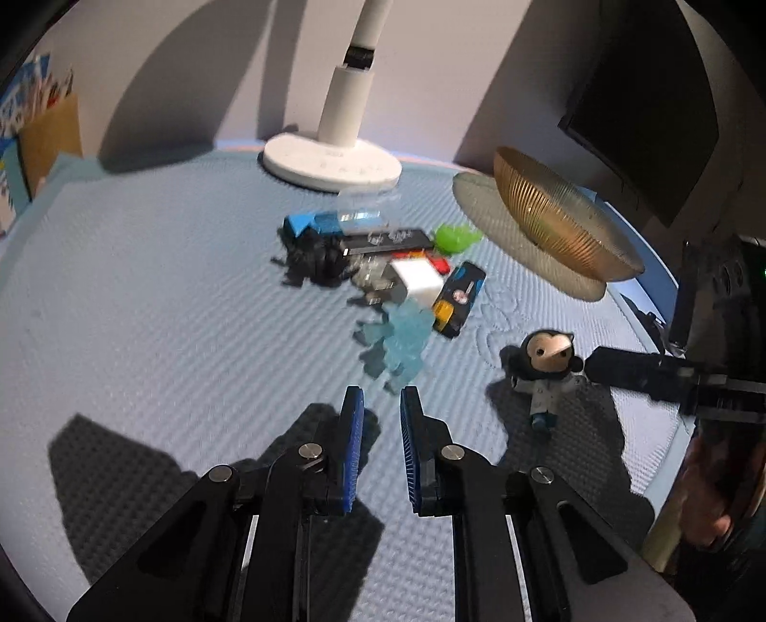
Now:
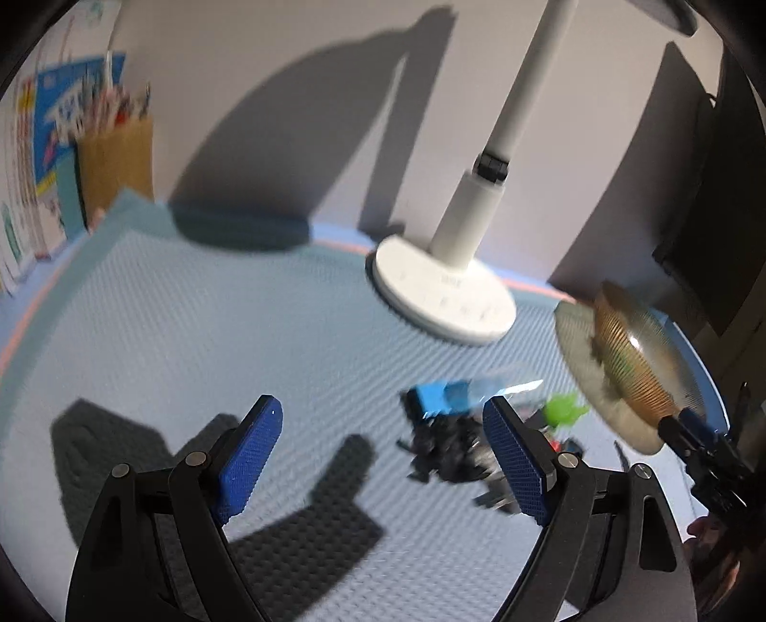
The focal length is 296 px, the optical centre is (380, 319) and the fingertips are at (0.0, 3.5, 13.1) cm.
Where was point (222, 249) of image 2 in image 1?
[140, 171]
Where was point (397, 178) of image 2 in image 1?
[284, 88]
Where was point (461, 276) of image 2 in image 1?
[346, 151]
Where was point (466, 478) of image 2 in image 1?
[332, 278]
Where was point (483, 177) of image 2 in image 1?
[352, 67]
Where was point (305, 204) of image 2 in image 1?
[209, 129]
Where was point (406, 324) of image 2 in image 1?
[290, 187]
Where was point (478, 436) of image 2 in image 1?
[347, 249]
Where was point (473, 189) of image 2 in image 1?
[342, 75]
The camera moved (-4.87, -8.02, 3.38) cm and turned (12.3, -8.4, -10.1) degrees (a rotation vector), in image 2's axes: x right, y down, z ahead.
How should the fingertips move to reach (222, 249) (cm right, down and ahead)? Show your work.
In image 1: (140, 171)
Lens distortion: too large to triangulate
Depth: about 23.1 cm
Right of the camera: about -14.1 cm
Down from the camera: about -6.3 cm
From the fingertips = (right, down, depth) - fingertips = (-14.1, -6.3, 23.1) - (0.0, 3.5, 13.1) = (-14.1, -9.8, 10.0) cm
If I closed now, would that point be between the fingertips? no
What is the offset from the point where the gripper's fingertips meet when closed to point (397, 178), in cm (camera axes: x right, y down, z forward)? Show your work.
In image 1: (284, 88)
Lens distortion: too large to triangulate
Depth: about 31.1 cm
Right of the camera: about 2.0 cm
Down from the camera: about -16.2 cm
From the fingertips = (right, down, depth) - fingertips = (2.0, -16.2, 31.1) - (0.0, 3.5, 13.1) = (2.0, -19.7, 18.0) cm
If I closed now, would that point be between the fingertips? no
